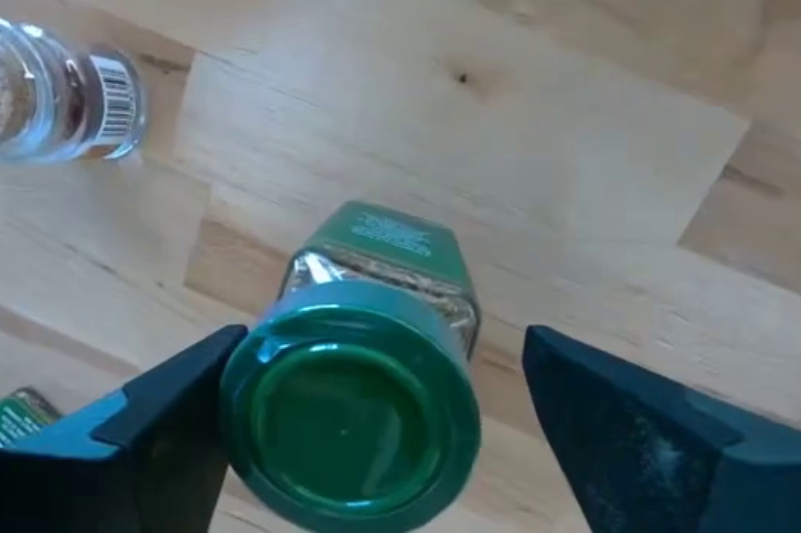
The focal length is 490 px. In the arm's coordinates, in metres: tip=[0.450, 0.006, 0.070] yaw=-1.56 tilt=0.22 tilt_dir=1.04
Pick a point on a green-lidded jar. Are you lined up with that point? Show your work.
Green-lidded jar: pixel (357, 404)
Going straight down, the gripper lands at: (389, 343)
Error right in the image ≈ -0.002 m
Error up in the image ≈ 0.004 m
Image right, in the arm's axes = (cos(yaw), sin(yaw)) = (cos(-1.56), sin(-1.56)) = (0.011, -1.000)
Image up, in the arm's axes = (-sin(yaw), cos(yaw)) = (1.000, 0.011)
Move = error right * image right + error up * image up = -0.002 * (0.011, -1.000) + 0.004 * (1.000, 0.011) = (0.004, 0.002) m
New position = tip + move = (0.450, 0.006) + (0.004, 0.002) = (0.454, 0.008) m
Distance to move = sqrt(0.004^2 + 0.002^2) = 0.004 m
Lined up (within 0.02 m)? 0.004 < 0.02, so yes
